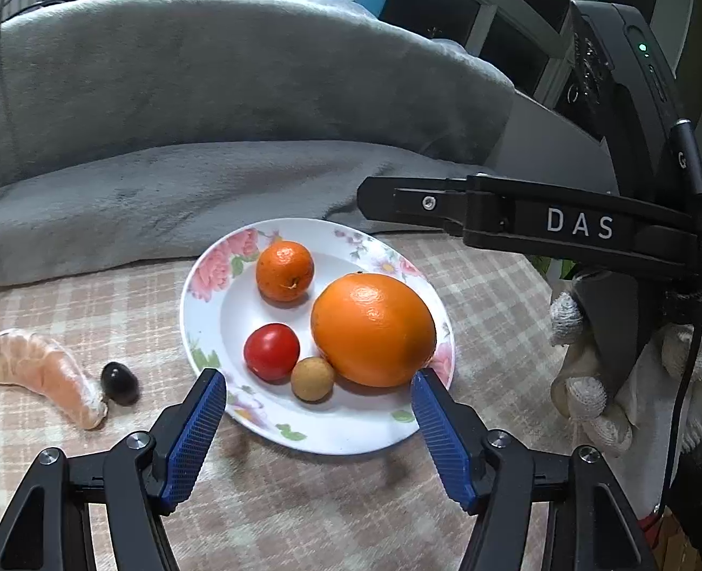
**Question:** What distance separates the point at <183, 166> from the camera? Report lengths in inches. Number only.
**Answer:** 8.4

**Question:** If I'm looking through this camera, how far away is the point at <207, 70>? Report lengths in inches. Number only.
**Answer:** 7.5

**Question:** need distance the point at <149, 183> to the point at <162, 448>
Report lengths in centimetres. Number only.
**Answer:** 20.0

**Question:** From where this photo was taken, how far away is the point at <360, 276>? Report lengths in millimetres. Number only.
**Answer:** 194

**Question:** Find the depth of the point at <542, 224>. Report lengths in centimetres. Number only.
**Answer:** 8.2

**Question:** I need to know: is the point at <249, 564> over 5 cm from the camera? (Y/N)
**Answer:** Y

